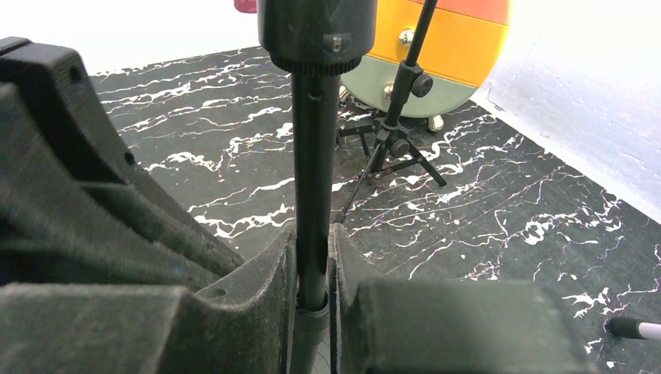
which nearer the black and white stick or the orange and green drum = the black and white stick
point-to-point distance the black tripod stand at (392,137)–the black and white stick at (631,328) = 0.29 metres
